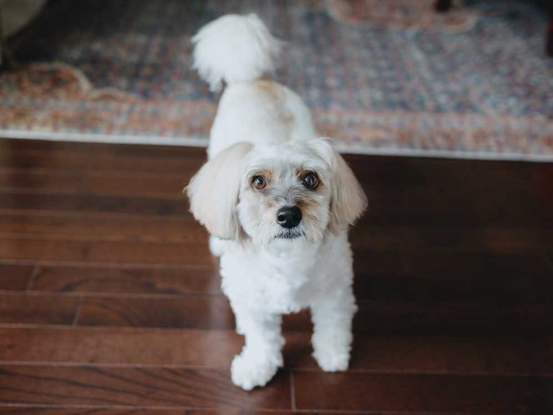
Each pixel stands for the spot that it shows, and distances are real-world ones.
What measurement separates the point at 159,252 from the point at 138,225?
7.2 inches

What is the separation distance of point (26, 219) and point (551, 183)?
7.27ft

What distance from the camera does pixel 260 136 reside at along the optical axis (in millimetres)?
1468

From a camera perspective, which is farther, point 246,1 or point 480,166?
point 246,1

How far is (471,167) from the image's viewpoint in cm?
234

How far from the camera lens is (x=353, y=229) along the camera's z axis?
198 centimetres

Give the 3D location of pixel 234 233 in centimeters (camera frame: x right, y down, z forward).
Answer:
(-10, 6, 121)

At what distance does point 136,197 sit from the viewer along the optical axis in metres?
2.09

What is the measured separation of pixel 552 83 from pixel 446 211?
1.45 m

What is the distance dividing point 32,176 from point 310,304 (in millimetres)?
1419

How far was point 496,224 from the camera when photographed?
205cm

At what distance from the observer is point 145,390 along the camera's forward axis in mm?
1419

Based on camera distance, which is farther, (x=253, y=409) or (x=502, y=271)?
(x=502, y=271)

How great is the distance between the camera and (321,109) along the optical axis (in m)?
2.66

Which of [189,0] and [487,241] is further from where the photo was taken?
[189,0]

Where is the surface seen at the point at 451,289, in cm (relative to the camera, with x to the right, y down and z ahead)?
(60, 28, 176)

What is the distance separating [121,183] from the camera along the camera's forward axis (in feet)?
7.06

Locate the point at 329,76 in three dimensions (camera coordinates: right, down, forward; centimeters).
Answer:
(31, -77, 297)

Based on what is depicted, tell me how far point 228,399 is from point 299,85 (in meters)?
1.92

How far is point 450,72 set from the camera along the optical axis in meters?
3.08

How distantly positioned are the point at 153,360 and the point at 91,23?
2.70m

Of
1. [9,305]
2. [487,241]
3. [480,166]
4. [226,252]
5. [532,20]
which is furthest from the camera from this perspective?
[532,20]

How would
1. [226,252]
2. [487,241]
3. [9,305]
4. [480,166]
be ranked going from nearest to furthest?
1. [226,252]
2. [9,305]
3. [487,241]
4. [480,166]
